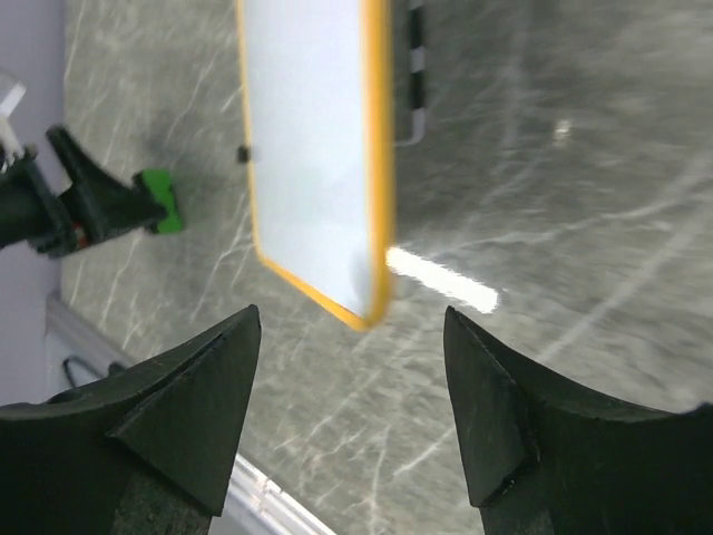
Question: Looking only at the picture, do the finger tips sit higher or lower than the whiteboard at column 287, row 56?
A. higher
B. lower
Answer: B

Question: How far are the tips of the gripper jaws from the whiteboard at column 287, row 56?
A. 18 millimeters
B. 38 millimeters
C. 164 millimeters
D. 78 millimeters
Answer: C

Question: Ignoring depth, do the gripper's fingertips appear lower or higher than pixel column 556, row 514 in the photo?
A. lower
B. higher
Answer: B

